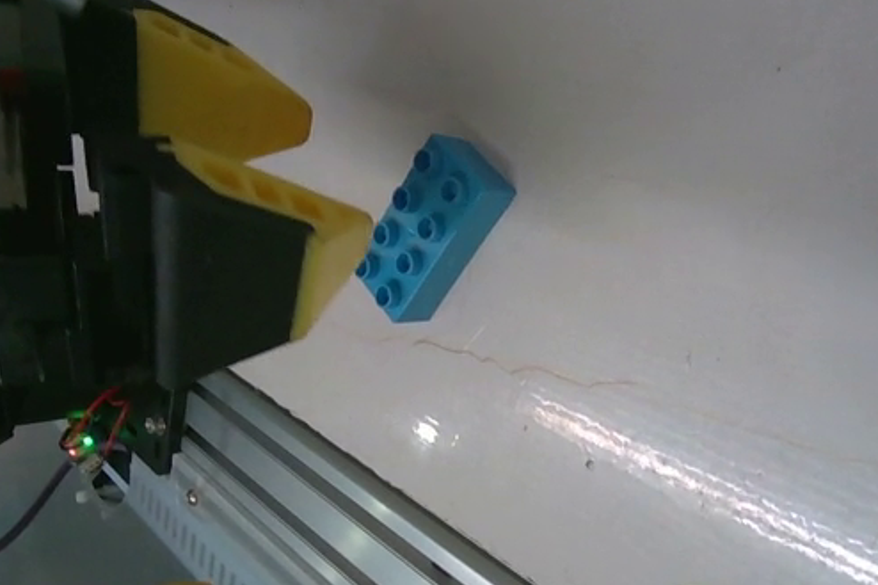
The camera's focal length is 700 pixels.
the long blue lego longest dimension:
6.5 cm
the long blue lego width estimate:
3.5 cm
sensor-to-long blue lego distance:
23.6 cm
